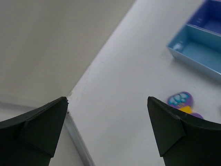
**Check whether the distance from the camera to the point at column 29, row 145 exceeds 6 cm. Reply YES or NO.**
YES.

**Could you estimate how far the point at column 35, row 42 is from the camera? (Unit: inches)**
18.6 in.

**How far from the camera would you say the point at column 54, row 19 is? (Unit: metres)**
0.462 m.

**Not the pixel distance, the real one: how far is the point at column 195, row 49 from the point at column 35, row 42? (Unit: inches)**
20.4 in.

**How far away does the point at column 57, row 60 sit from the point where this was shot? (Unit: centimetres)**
55.4 cm.

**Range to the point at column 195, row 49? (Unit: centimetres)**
38.2 cm.

